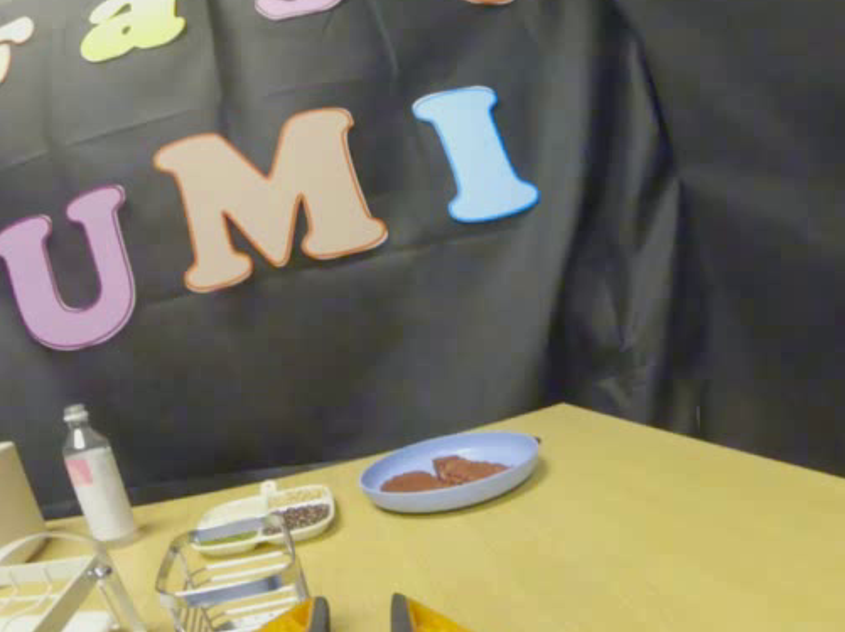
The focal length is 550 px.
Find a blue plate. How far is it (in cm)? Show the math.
Pixel: (495, 447)
Edges: (365, 491), (539, 453)
Apparent size = √((539 − 365)² + (491 − 453)²) = 178 px
True size ≈ 20.3 cm
Depth = focal length × true size ÷ apparent size = 550 × 20.3 ÷ 178 = 62.7 cm
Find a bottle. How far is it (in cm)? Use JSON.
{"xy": [90, 460], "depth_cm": 60.0}
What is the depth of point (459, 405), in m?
0.948
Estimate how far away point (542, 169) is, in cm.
91.5
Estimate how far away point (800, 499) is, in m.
0.328
